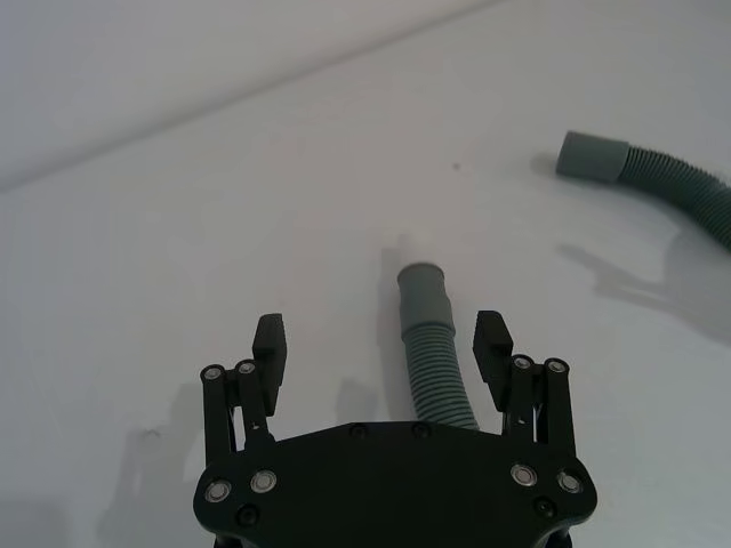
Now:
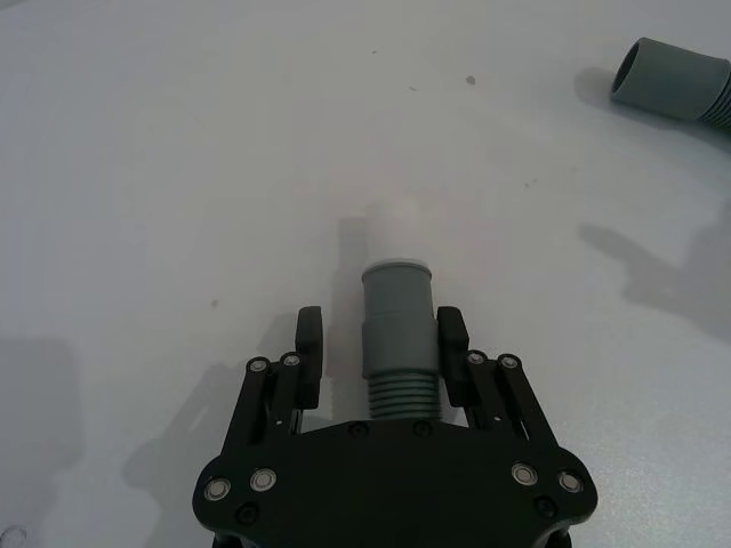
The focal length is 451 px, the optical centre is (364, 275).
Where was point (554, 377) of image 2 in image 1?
hidden
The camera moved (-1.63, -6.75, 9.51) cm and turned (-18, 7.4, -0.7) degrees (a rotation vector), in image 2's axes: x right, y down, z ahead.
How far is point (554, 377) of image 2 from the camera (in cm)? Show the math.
In image 1: hidden, so can't triangulate
Depth ≈ 16.2 cm
